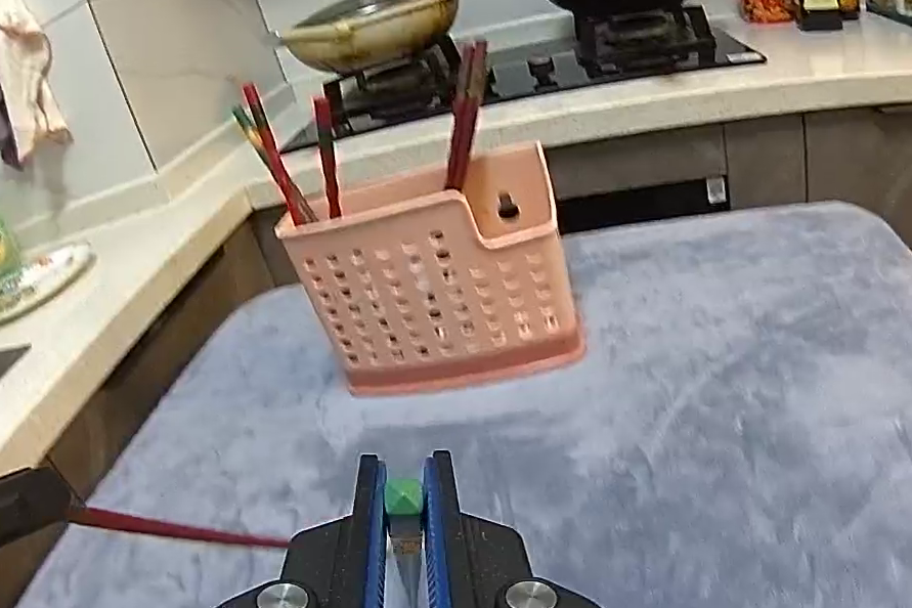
Prompt: Does the pink basket at pixel (x=428, y=290) have a width larger than 30 centimetres?
[A] Yes [B] No
Response: B

Prompt: Order the pink basket at pixel (x=428, y=290) and the stove at pixel (x=615, y=49) by distance to the camera: which is closest?
[A] the stove [B] the pink basket
Response: B

